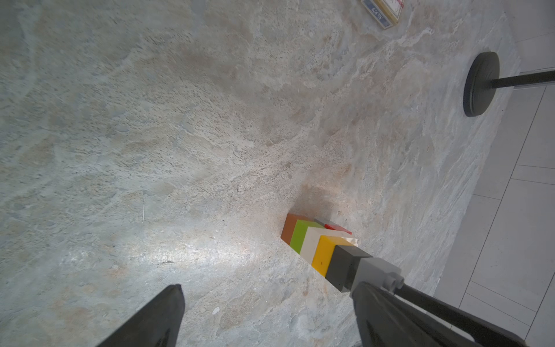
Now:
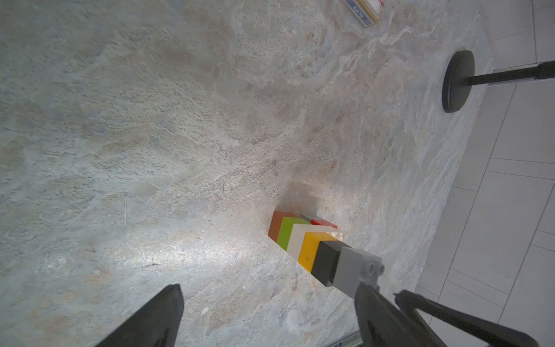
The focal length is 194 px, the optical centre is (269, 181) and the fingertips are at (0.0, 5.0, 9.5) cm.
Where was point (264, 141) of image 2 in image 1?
[278, 143]
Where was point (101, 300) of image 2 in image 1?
[118, 295]
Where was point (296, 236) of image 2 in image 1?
[310, 240]
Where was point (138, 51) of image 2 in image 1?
[161, 54]
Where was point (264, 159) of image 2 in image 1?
[278, 161]
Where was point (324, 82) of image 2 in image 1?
[340, 85]
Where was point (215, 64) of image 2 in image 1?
[233, 67]
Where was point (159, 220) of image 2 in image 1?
[175, 219]
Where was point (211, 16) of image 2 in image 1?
[231, 20]
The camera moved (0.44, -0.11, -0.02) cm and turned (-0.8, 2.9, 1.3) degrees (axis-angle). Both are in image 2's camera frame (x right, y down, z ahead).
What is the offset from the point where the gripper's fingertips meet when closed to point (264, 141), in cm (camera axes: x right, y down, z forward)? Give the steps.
Match in image 1: (278, 143)
Lens distortion: small
Without the rotation = (278, 143) rotated by (0.8, -2.9, -1.3) degrees = (267, 140)
Shift in x = 267 - 264 = 3 px, too small to triangulate
Estimated depth ≈ 20.5 cm
Right of the camera ≈ -0.6 cm
Down from the camera ≈ -4.0 cm
From the fingertips = (right, down, depth) - fingertips = (-0.6, -4.0, 20.5) - (0.0, 5.0, 9.5) = (-0.6, -9.0, 11.0) cm
Would closing now pinch that exact spot? no
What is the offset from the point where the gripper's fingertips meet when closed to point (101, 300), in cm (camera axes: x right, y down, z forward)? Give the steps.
Match in image 1: (118, 295)
Lens distortion: small
Without the rotation = (118, 295) rotated by (0.8, -2.9, -1.3) degrees = (106, 300)
Shift in x = 106 - 101 = 5 px, too small to triangulate
Estimated depth ≈ 15.9 cm
Right of the camera ≈ -13.8 cm
Down from the camera ≈ 9.1 cm
From the fingertips = (right, down, depth) - fingertips = (-13.8, 9.1, 15.9) - (0.0, 5.0, 9.5) = (-13.8, 4.1, 6.4) cm
Would closing now pinch that exact spot? no
